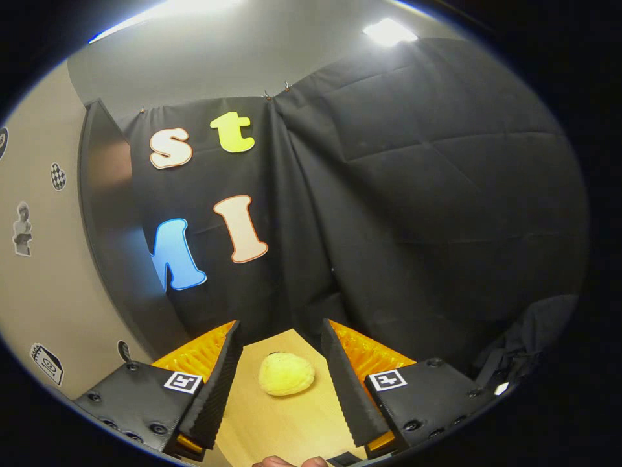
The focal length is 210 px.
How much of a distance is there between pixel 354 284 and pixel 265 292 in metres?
0.129

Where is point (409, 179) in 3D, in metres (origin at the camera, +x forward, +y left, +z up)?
(0.217, -0.118, 0.070)

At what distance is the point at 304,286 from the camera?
0.303 m

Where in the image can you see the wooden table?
(278, 428)

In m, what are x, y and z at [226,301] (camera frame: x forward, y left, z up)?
(0.253, 0.114, -0.106)

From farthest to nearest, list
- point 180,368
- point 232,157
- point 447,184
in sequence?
point 232,157
point 447,184
point 180,368

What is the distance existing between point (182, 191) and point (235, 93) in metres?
0.244

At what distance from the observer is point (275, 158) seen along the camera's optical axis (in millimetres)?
306

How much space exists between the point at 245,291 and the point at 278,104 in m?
0.372

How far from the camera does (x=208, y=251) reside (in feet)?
0.806

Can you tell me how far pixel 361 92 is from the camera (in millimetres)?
220

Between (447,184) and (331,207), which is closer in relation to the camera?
(447,184)

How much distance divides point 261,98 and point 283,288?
15.56 inches

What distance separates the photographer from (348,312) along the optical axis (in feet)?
0.979

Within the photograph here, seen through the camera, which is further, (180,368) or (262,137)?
(262,137)

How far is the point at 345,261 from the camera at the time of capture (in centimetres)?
28.6

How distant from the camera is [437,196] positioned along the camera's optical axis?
7.98 inches

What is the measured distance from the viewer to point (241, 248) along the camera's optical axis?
27.1 centimetres
